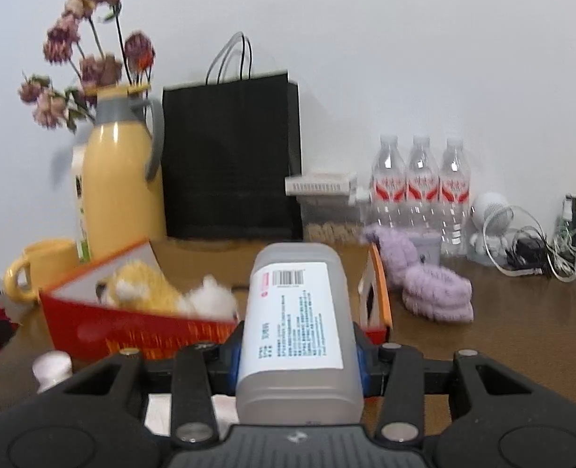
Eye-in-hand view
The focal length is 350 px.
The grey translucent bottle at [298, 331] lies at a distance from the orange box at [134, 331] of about 20.8 cm.
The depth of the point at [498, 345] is 30.1 cm.
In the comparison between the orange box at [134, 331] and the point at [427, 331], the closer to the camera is the orange box at [134, 331].
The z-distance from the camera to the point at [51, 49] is 50.5 cm.
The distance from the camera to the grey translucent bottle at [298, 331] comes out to 10.3 cm.
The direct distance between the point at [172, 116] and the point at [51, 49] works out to 31.6 cm.
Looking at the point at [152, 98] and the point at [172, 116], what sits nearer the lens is the point at [152, 98].
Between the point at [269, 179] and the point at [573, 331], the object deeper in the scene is the point at [269, 179].
